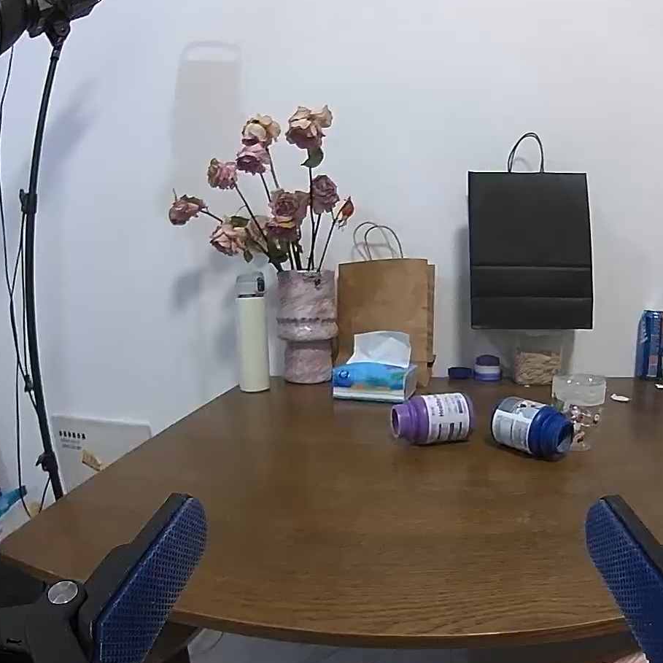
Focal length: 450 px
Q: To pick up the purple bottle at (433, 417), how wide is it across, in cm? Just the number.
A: 6.3
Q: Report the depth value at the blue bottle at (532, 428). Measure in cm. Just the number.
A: 50.5
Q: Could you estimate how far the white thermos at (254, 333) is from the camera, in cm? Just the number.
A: 84.5
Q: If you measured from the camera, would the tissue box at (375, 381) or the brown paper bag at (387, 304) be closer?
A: tissue box
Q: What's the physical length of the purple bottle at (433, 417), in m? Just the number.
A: 0.105
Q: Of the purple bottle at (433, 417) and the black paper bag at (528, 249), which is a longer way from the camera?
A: black paper bag
